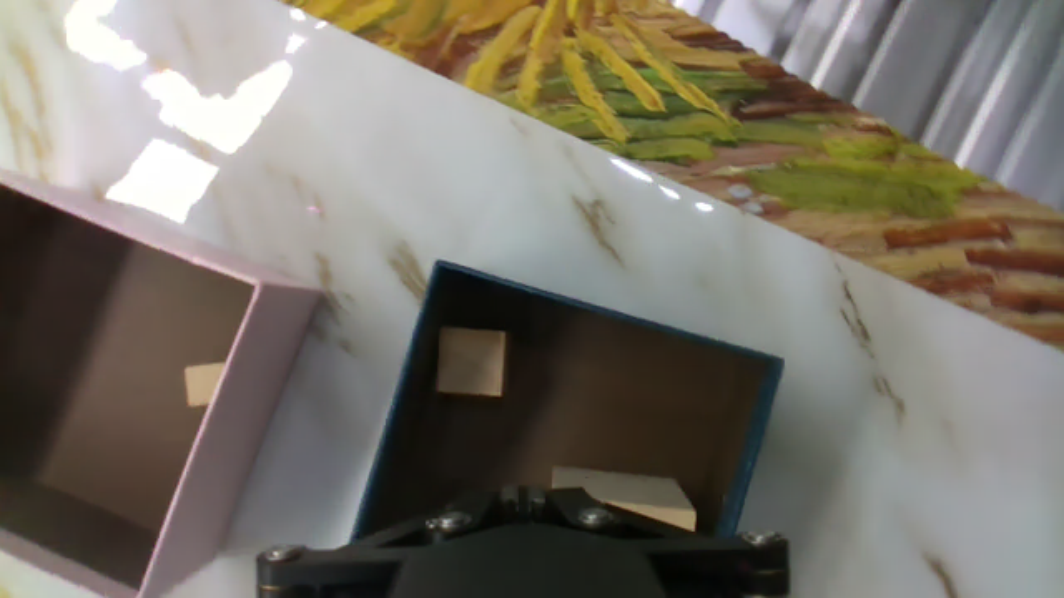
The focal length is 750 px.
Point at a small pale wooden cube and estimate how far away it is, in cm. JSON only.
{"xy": [471, 372], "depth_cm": 34.2}
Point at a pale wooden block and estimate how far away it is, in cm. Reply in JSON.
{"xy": [649, 495], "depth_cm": 32.6}
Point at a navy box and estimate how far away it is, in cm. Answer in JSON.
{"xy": [637, 397], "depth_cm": 36.8}
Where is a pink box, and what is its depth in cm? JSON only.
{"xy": [130, 304], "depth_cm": 38.3}
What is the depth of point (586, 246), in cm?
37.4
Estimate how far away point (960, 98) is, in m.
0.37
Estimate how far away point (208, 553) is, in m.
0.37
